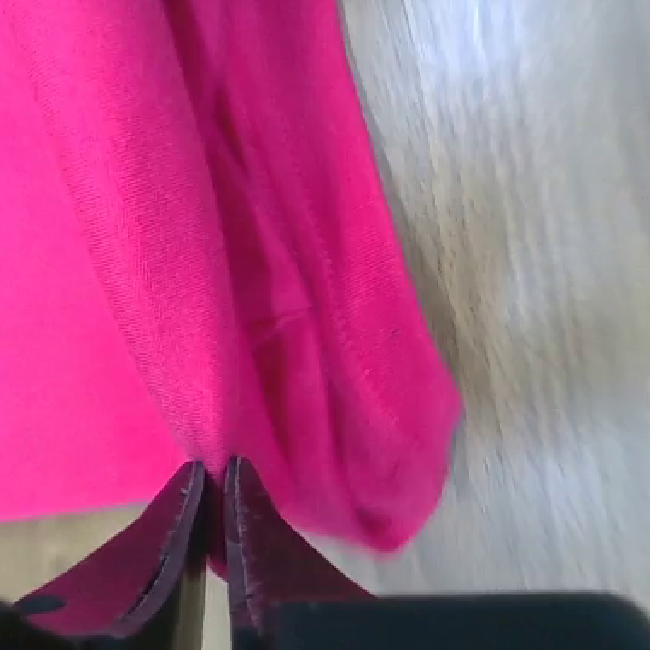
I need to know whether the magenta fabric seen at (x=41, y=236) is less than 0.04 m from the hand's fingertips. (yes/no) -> No
